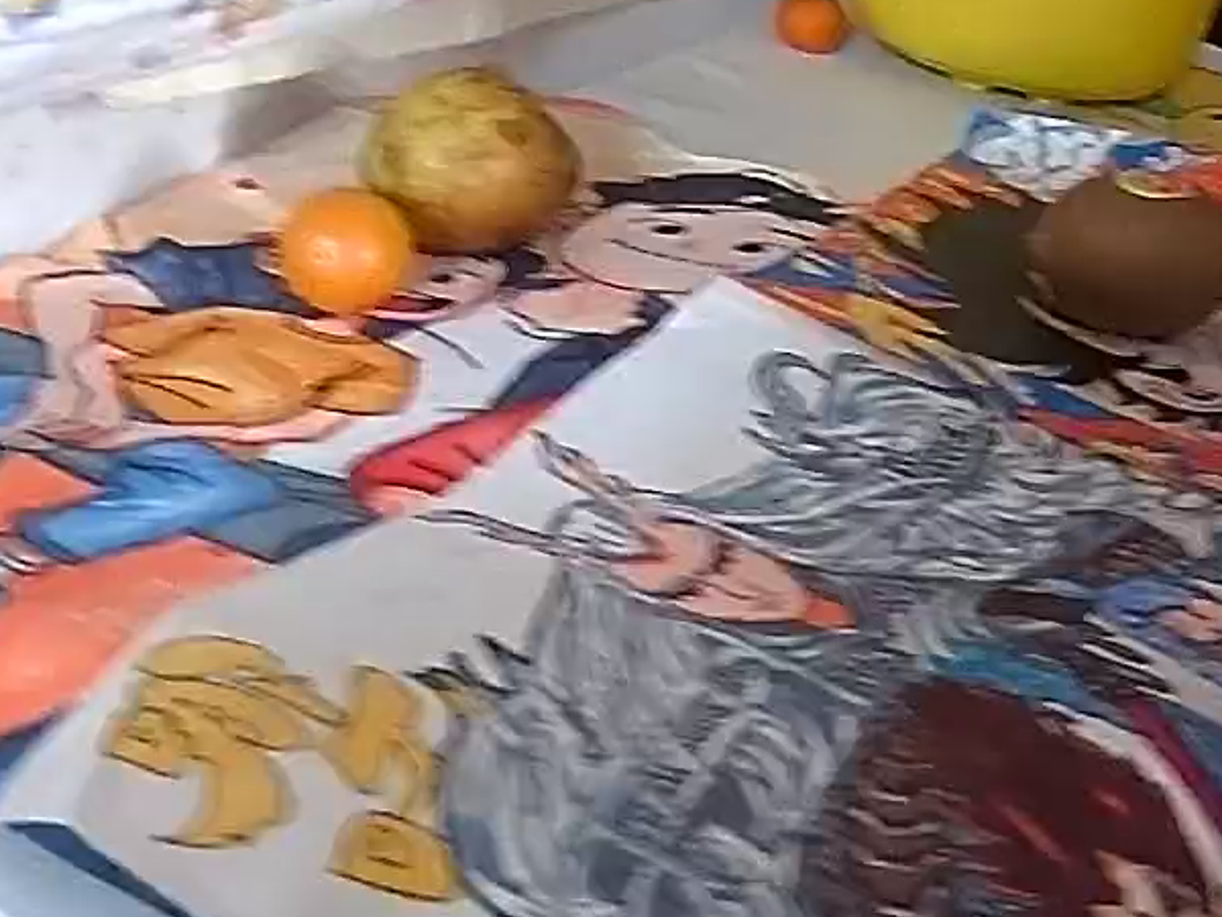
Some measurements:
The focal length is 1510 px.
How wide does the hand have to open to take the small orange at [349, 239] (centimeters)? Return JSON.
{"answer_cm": 3.4}

